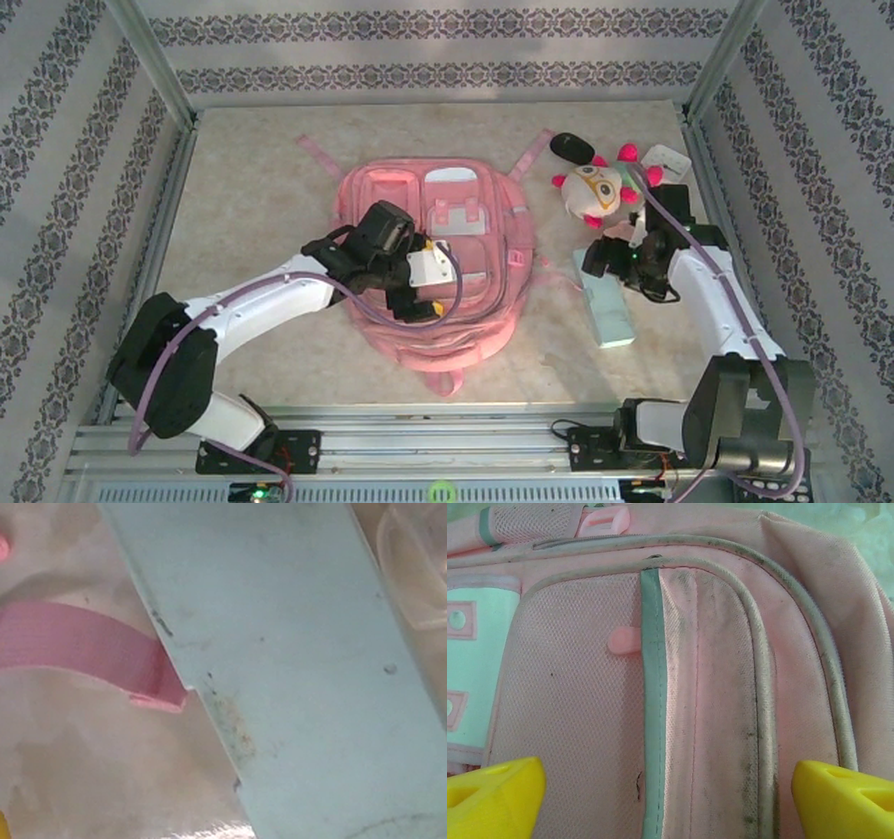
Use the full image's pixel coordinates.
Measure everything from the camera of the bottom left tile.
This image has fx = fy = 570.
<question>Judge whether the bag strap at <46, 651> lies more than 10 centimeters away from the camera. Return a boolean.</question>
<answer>true</answer>
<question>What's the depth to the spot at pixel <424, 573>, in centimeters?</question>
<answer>about 15.7 centimeters</answer>
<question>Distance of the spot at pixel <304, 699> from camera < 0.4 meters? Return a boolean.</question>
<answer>true</answer>
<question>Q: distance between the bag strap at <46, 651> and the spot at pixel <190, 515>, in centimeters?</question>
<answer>about 8.3 centimeters</answer>
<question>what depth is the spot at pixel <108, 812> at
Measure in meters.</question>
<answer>about 0.214 meters</answer>
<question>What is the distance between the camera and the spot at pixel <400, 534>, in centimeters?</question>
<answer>about 15.8 centimeters</answer>
